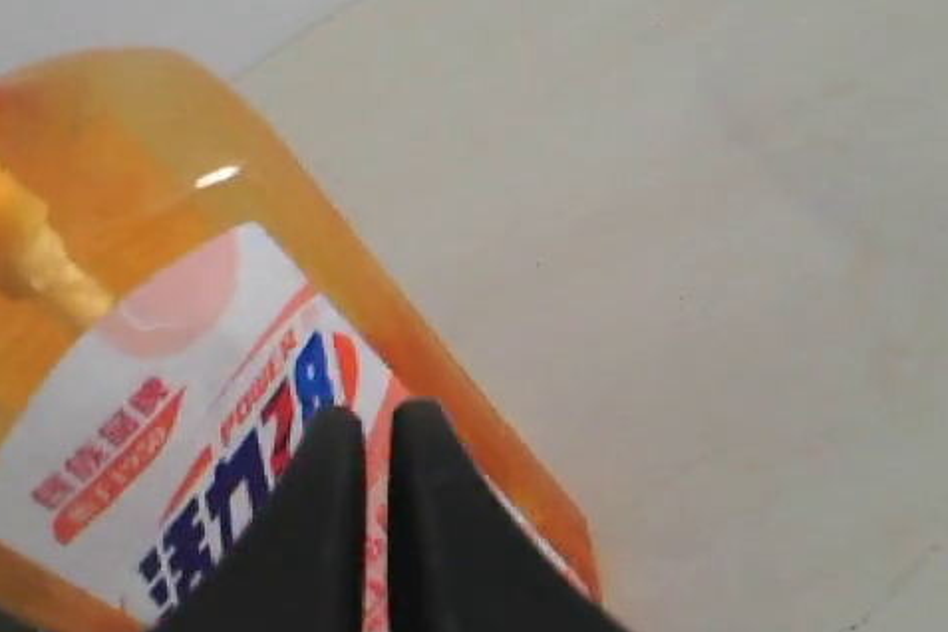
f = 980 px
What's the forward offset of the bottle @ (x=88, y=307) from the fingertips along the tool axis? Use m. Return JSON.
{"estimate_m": 0.029}
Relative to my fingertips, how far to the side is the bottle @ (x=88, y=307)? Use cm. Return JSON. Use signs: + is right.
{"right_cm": -4.1}
